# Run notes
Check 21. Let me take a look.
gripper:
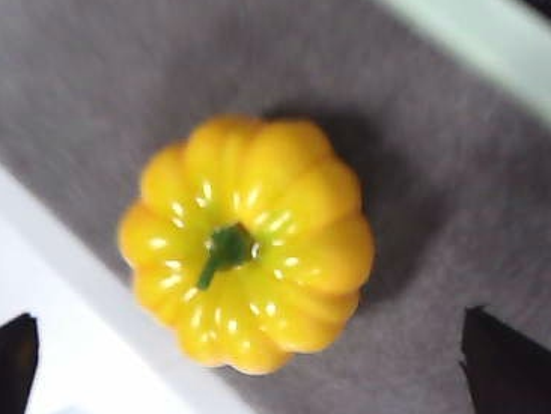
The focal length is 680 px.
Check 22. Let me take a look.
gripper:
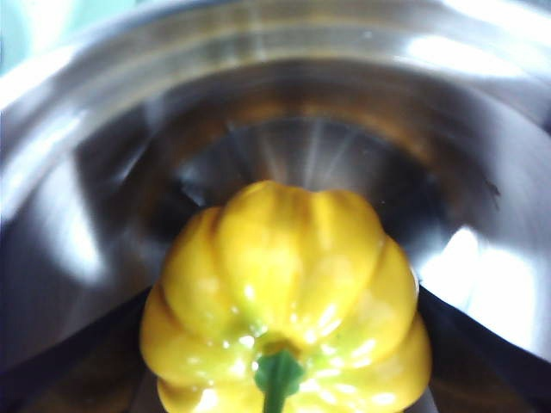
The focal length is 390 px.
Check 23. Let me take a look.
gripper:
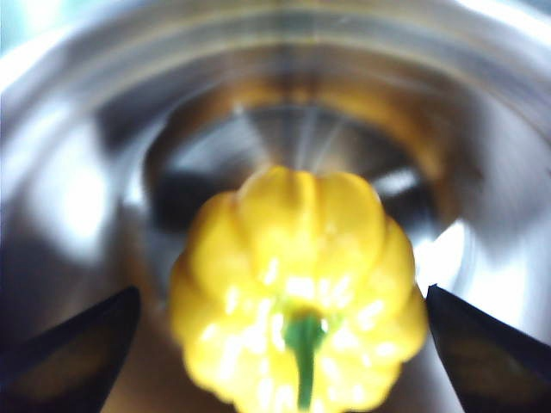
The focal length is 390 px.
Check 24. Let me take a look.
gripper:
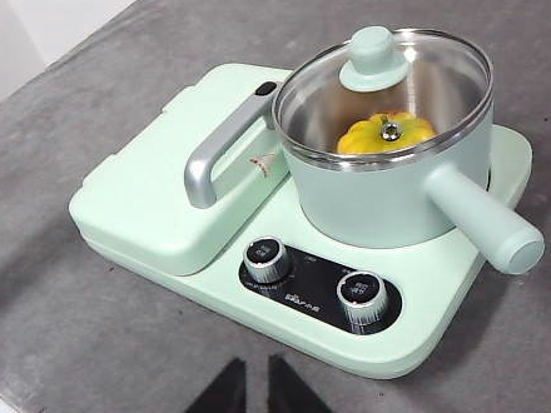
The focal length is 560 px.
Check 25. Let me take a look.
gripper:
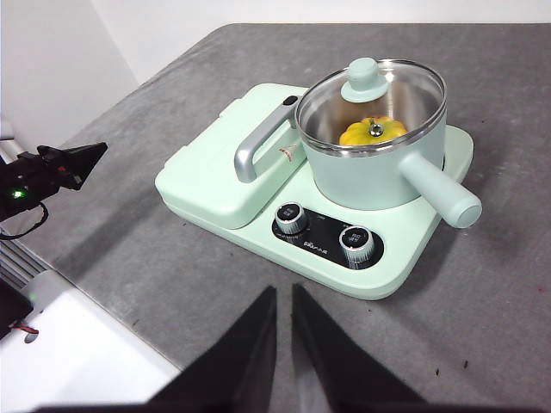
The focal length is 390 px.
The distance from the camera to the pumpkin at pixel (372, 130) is 41.4 centimetres.
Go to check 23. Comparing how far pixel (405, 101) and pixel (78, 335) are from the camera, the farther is pixel (405, 101).
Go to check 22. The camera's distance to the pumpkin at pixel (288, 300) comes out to 8.0 centimetres.
